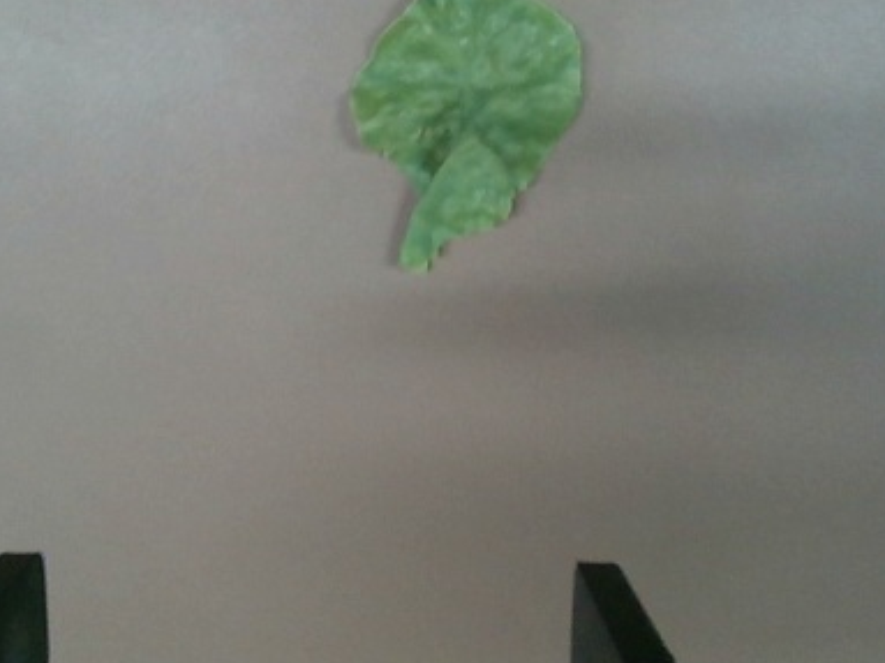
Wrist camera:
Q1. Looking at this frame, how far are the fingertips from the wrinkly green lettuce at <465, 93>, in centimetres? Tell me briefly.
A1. Measured at the fingertips, my distance to the wrinkly green lettuce at <465, 93> is 32.9 centimetres.

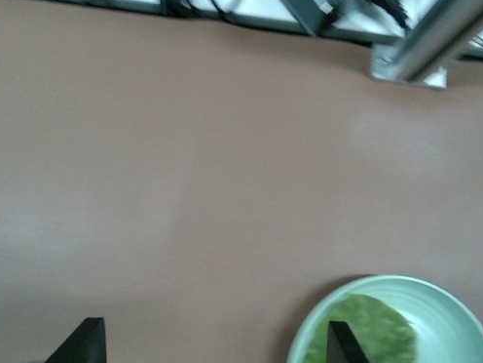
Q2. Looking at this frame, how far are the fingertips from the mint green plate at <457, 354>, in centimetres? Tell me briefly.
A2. Measured at the fingertips, my distance to the mint green plate at <457, 354> is 29.9 centimetres.

